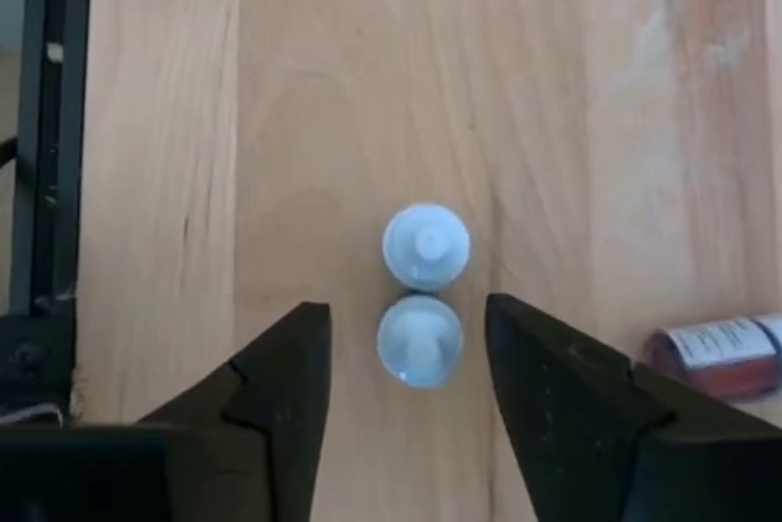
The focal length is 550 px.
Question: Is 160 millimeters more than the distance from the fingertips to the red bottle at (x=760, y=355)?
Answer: Yes.

